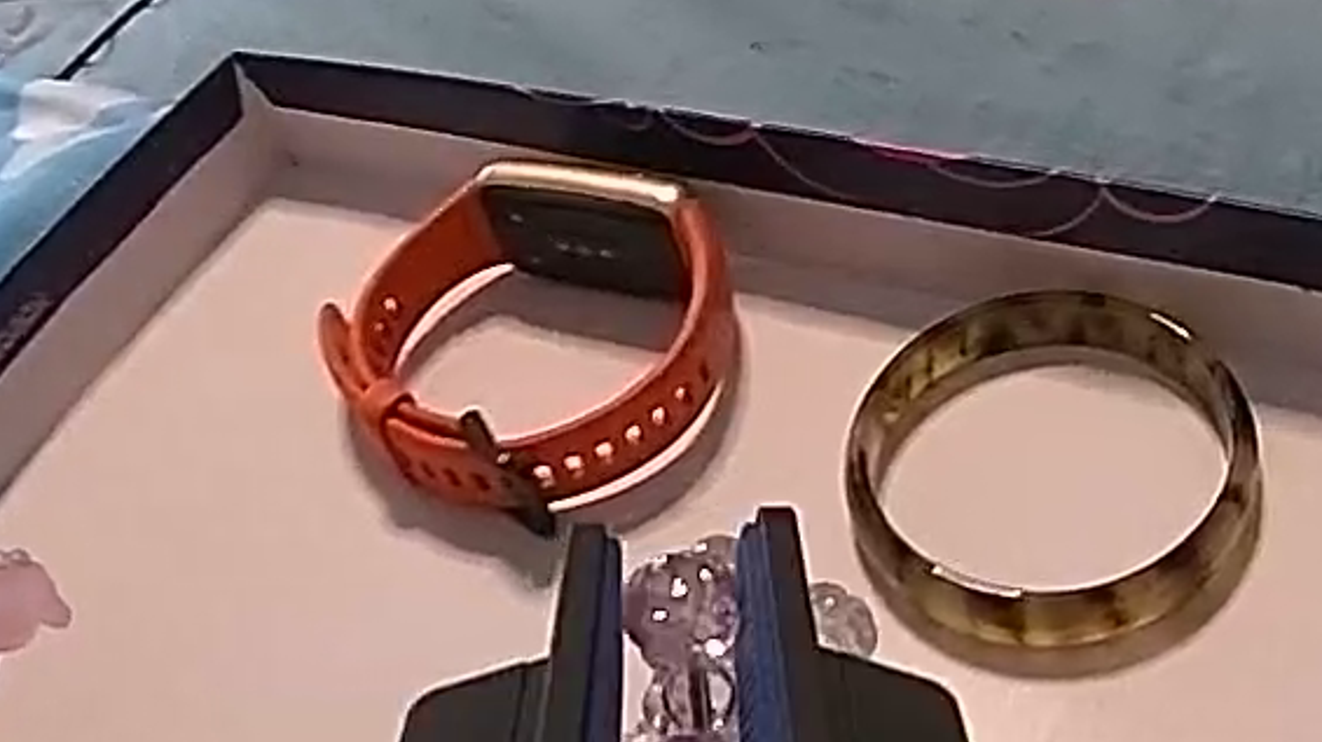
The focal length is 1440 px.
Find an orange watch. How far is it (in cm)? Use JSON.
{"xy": [574, 225], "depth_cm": 25.0}
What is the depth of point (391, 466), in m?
0.242
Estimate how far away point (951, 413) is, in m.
0.221
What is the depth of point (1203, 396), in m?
0.208
